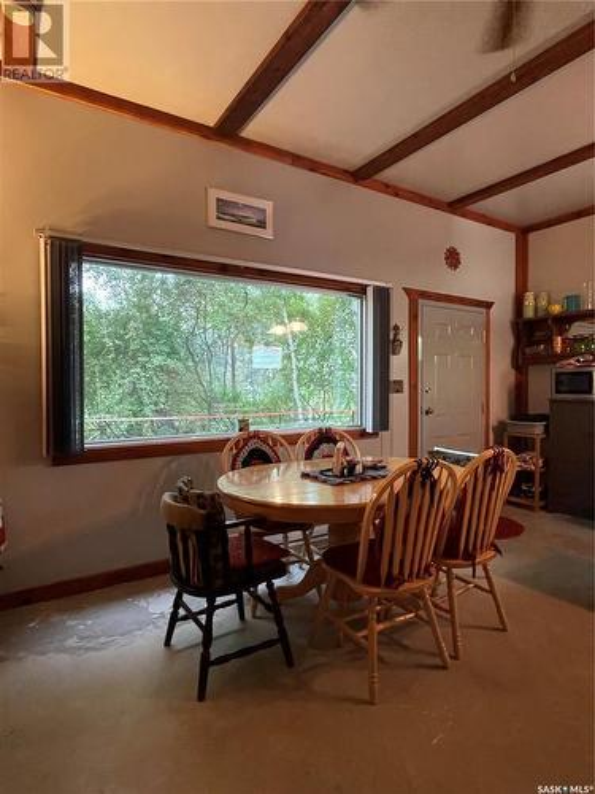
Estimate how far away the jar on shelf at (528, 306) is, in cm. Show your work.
Opposite edges: (529, 291), (528, 318)
Physical span ≈ 30.1 cm
Span in the image = sqrt((529 - 528)^2 + (318 - 291)^2) = 27 px
Focal length ≈ 460 px
Distance from the camera = focal length * physical span / span in the image = 460 * 30.1 / 27 = 512.8 cm
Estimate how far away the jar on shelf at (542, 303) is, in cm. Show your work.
Opposite edges: (542, 291), (542, 316)
Physical span ≈ 26.6 cm
Span in the image = 316 - 291 = 25 px
Distance from the camera = focal length * physical span / span in the image = 460 * 26.6 / 25 = 489.4 cm
